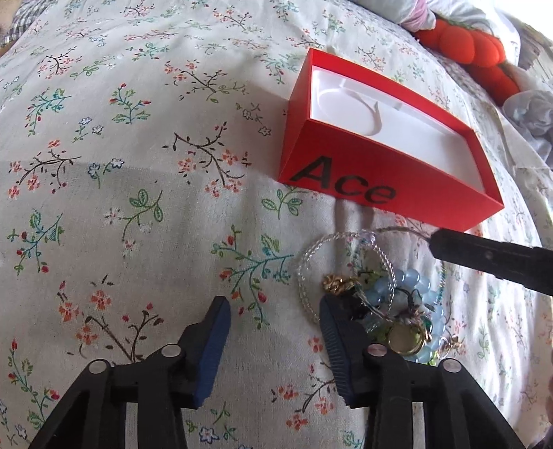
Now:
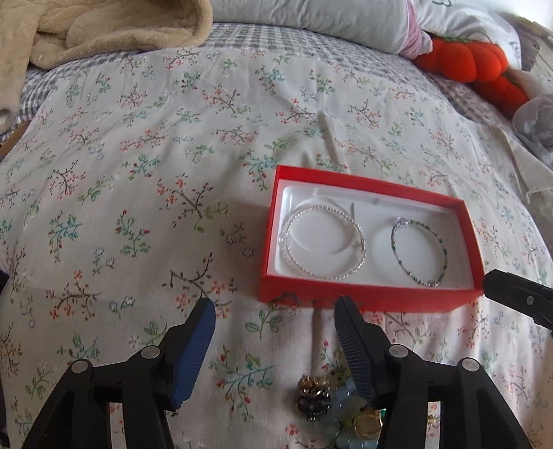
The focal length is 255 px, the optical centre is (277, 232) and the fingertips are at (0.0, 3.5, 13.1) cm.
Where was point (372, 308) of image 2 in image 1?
[394, 209]
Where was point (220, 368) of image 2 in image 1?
[226, 252]
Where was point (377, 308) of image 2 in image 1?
[399, 212]
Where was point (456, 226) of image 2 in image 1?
[466, 149]
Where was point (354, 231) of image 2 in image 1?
[380, 124]
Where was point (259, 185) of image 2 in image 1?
[276, 79]
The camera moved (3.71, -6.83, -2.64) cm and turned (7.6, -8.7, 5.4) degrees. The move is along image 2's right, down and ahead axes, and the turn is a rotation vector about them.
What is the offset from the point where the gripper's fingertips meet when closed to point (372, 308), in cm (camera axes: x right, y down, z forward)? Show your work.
Match in image 1: (394, 209)
Lens distortion: too large to triangulate
Depth ≈ 18.7 cm
Right of the camera ≈ 7.6 cm
Down from the camera ≈ 6.1 cm
From the fingertips = (right, down, depth) - fingertips = (7.6, 6.1, 18.7) - (0.0, 3.5, 13.1) = (7.6, 2.6, 5.6) cm
Would closing now pinch that exact spot? no
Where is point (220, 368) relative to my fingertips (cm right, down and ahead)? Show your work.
Match in image 1: (226, 252)
Lens distortion: too large to triangulate
Depth ≈ 16.4 cm
Right of the camera ≈ -4.2 cm
Down from the camera ≈ 9.9 cm
From the fingertips = (right, down, depth) - fingertips = (-4.2, 9.9, 16.4) - (0.0, 3.5, 13.1) = (-4.2, 6.4, 3.3) cm
Would closing now pinch that exact spot? no
